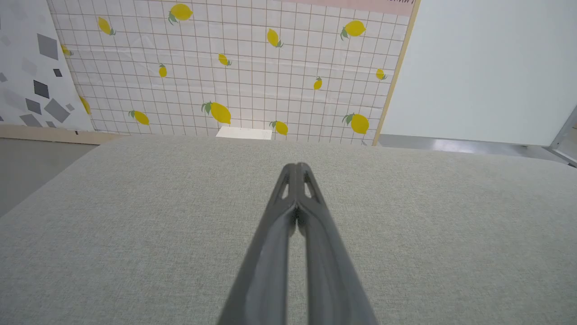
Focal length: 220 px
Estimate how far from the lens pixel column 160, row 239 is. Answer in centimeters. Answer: 22.9
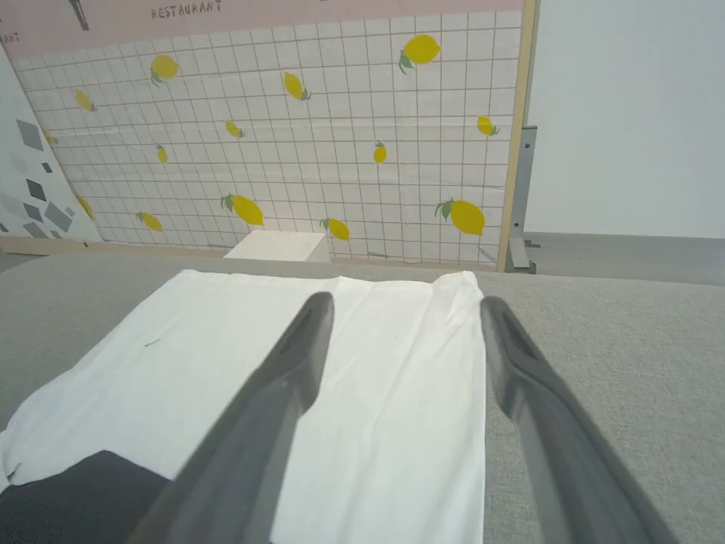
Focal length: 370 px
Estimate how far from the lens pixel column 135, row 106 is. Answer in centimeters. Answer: 90.4
